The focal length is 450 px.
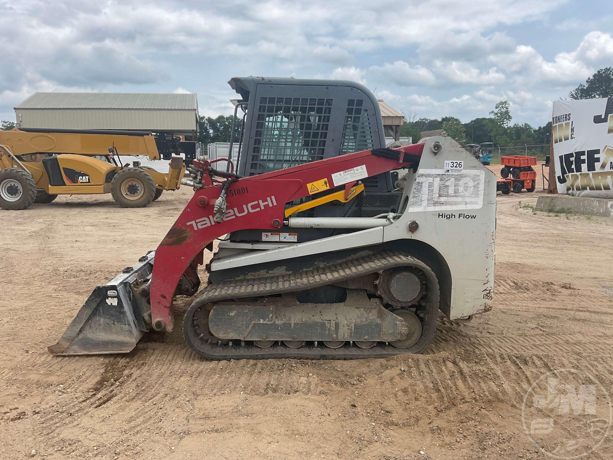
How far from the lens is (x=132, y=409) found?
3344mm

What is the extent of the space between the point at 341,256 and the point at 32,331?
132 inches

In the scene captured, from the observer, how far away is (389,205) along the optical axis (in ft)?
14.4

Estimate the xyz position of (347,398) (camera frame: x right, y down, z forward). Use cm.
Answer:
(31, 129, 346)

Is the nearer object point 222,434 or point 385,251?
point 222,434

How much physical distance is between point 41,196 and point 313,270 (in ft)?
46.1

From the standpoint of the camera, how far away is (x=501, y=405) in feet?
11.2

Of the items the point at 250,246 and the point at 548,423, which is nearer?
the point at 548,423

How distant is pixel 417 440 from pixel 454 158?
2.29 meters

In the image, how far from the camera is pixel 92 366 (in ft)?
13.1

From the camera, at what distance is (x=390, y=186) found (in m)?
4.40

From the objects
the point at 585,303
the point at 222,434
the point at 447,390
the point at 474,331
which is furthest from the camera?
the point at 585,303

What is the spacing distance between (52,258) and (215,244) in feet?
9.66

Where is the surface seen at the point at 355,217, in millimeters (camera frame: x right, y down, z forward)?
(463, -118, 4293)

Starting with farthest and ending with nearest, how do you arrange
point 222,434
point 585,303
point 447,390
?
point 585,303
point 447,390
point 222,434

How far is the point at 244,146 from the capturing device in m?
4.29

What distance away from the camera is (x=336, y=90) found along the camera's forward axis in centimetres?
416

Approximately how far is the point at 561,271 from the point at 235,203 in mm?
5768

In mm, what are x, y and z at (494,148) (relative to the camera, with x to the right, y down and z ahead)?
(14631, -6332, 35062)

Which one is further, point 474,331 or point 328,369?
point 474,331

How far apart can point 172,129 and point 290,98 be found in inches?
1640

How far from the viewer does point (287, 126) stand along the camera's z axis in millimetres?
4234

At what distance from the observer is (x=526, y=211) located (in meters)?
14.6
